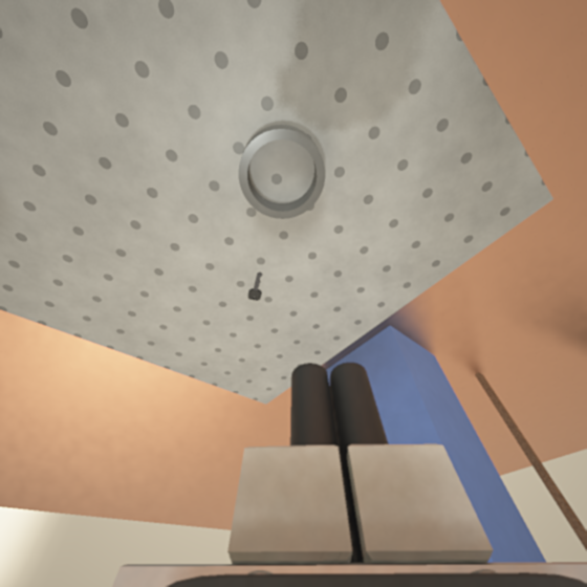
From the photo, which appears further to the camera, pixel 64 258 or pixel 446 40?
pixel 64 258

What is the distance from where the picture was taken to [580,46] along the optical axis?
0.775 m

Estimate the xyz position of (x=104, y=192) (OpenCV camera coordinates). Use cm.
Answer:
(-22.2, -11.9, 32.8)

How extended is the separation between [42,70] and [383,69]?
316 millimetres

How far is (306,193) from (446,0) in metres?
0.802

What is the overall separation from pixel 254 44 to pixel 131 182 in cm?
19.3

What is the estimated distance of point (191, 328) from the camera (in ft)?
1.583

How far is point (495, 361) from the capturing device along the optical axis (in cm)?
173.6

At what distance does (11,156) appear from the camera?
11.79 inches

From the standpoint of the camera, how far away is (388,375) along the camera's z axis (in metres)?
1.329

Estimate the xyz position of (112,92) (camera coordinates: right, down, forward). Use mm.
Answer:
(-174, -193, 269)

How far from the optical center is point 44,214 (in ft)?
1.120

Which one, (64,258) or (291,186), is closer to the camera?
(291,186)

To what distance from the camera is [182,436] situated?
2159 millimetres

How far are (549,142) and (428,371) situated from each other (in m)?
1.030

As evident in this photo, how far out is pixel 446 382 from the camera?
1488 mm

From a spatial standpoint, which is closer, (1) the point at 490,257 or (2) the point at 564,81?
(2) the point at 564,81
